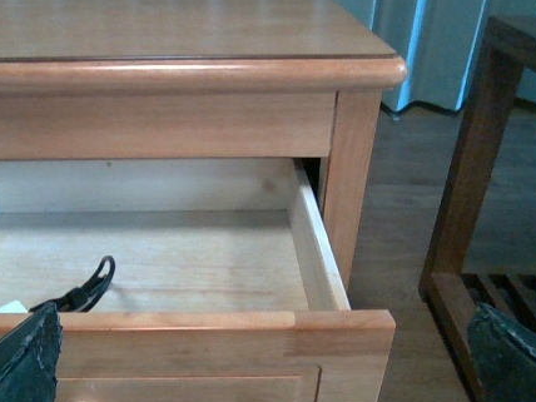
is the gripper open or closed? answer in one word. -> open
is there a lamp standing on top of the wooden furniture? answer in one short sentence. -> no, there's no lamp visible on top of it.
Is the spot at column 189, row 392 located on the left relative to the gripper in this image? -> Yep
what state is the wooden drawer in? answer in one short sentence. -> the drawer is pulled open.
